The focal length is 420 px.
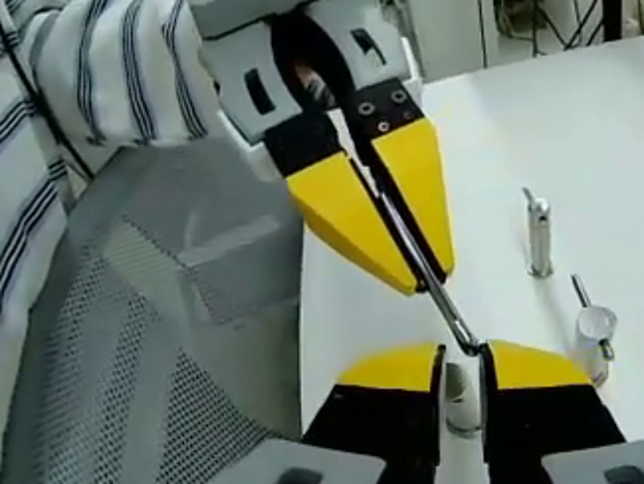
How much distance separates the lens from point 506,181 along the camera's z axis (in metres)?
0.34

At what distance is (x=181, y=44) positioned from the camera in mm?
222

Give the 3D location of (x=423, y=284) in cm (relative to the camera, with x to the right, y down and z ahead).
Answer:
(2.8, 1.2, 11.7)

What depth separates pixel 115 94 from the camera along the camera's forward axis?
0.831ft

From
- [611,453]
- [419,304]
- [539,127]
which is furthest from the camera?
[539,127]

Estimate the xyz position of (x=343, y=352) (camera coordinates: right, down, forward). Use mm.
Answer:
(12, 76, 286)

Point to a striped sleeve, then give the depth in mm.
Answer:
(121, 66), 243 mm

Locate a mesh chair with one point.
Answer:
(159, 330)

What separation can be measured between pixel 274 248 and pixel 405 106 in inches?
10.55

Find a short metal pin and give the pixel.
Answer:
(464, 401)

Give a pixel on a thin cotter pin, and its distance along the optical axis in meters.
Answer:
(429, 274), 0.114 meters

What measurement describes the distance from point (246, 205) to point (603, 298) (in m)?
0.31

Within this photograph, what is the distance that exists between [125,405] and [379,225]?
21.1 cm

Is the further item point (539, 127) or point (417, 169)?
point (539, 127)

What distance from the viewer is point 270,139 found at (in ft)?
0.45

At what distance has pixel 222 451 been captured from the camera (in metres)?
0.26

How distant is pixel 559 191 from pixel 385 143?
246 millimetres

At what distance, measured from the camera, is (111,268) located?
28.0 cm

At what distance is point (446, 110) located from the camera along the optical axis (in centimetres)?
44.3

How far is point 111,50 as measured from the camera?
0.787 ft

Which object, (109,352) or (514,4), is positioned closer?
(109,352)
